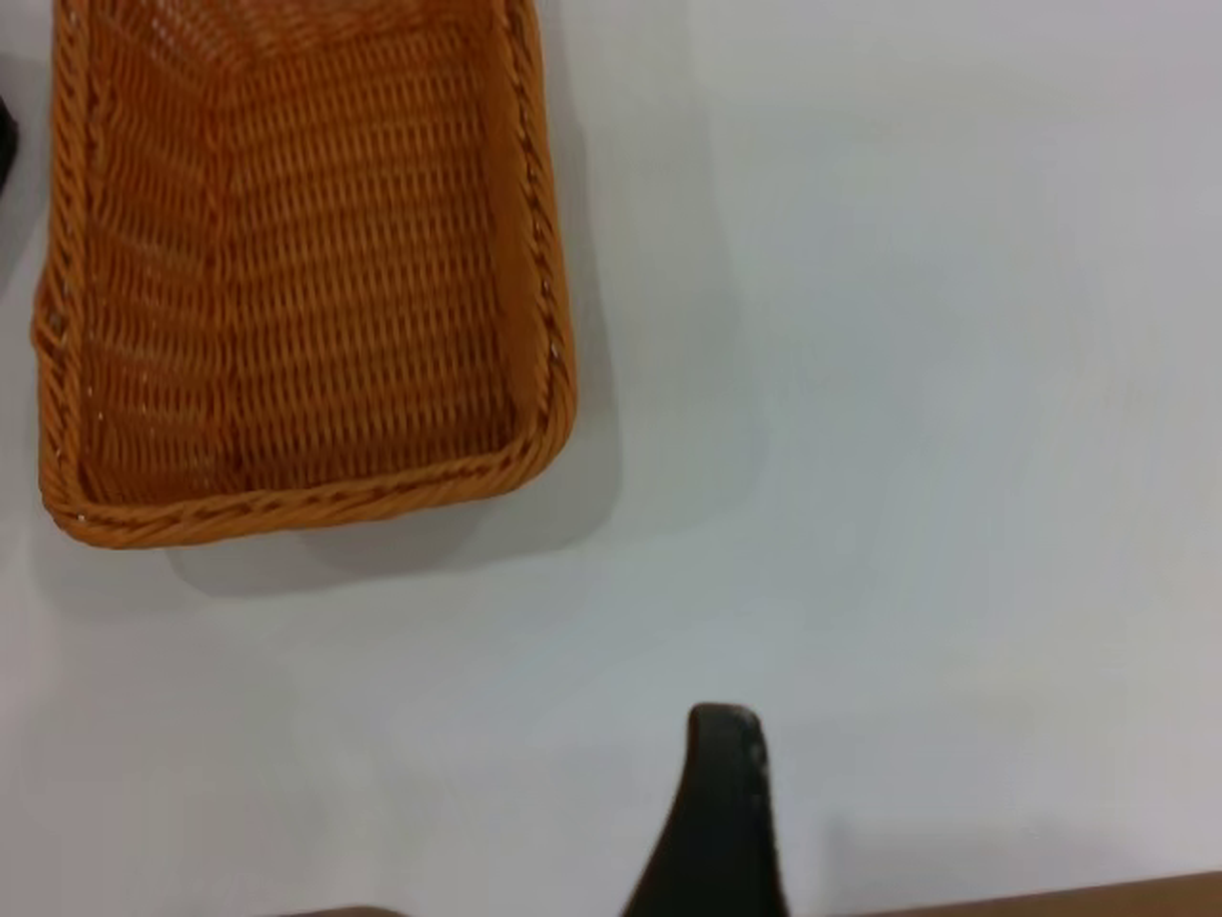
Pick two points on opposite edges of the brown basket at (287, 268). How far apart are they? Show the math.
Physical span ≈ 20.3 cm
Edges: (42, 274), (564, 274)
Apparent span = 564 - 42 = 522 px
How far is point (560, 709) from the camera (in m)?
0.456
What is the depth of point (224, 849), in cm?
45.8
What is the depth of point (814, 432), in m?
0.475
